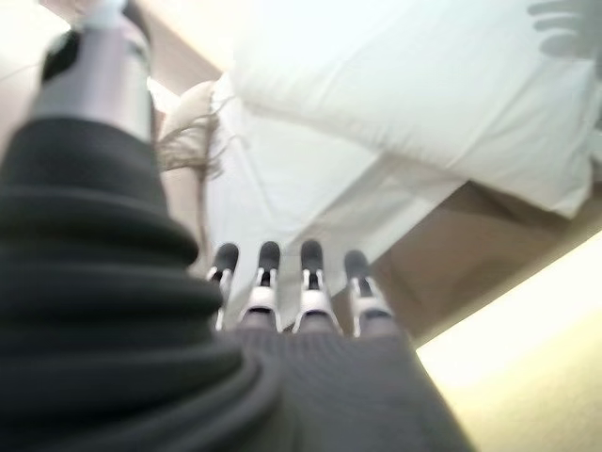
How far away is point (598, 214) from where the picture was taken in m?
0.367

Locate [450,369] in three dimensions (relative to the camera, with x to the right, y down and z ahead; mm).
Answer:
(327, 264, 529)

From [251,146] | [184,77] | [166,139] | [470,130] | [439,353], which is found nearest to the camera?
[470,130]

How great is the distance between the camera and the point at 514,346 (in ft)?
1.570

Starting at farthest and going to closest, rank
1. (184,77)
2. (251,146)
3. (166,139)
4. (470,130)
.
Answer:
(184,77), (166,139), (251,146), (470,130)

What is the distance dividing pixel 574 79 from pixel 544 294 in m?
0.351

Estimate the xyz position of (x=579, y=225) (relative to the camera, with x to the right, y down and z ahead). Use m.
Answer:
(0.415, -0.006, 0.377)

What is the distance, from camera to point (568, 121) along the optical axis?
0.985 feet

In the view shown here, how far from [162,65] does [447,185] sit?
8.732 feet

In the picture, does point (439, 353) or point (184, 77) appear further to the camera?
point (184, 77)

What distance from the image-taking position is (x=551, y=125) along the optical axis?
1.002 ft

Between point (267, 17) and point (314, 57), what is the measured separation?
327 mm

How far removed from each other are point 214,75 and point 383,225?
2.825m

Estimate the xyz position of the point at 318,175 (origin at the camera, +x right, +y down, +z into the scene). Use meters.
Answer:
(0.081, -0.104, 0.540)

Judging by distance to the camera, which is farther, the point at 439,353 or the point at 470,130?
the point at 439,353

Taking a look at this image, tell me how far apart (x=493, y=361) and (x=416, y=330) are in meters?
0.168

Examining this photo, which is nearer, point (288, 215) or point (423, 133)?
point (423, 133)

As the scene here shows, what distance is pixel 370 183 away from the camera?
0.481 metres

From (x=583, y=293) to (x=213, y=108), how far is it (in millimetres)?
1422

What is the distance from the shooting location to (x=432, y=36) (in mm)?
361

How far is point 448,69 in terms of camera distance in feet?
1.138

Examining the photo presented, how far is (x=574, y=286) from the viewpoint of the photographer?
0.449 m

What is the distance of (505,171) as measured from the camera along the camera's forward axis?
342 mm
